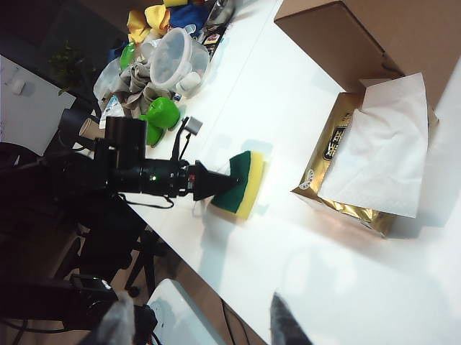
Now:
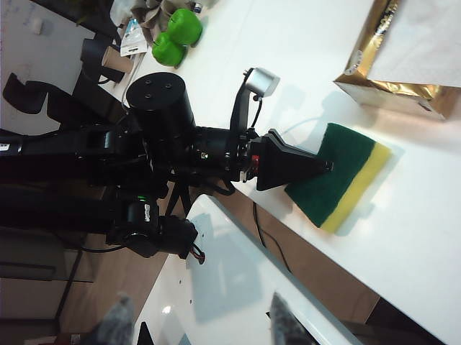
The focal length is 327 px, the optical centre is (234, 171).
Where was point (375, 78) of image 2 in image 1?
[324, 197]
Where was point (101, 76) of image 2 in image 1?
[76, 143]
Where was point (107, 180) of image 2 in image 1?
moved
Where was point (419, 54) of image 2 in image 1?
[359, 182]
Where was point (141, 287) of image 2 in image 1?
out of view
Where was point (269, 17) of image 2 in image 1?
[239, 117]
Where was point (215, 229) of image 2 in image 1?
[175, 318]
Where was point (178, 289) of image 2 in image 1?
out of view
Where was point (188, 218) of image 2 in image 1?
[149, 304]
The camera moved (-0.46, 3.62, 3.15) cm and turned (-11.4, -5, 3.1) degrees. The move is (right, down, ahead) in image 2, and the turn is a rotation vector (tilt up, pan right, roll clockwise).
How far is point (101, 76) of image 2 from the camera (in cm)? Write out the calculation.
In image 1: (76, 143)
Lens distortion: small
Corrected for the turn = (76, 143) rotated by (11.4, 5, -3.1) degrees = (102, 86)
Disparity in y = 86 - 76 = 10 px
Pixels from centre = 86 - 171 = -85 px
Depth = (focal length * move down - pixels from centre * move ahead) / disparity = (327 * 3.62 - (-85) * 3.15) / 10 = (1183.74 - (-267.75)) / 10 = 1451.49 / 10 = 145.1 cm
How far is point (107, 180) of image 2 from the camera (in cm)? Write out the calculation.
In image 1: it moved, so can't triangulate
Estimated depth: about 37.8 cm
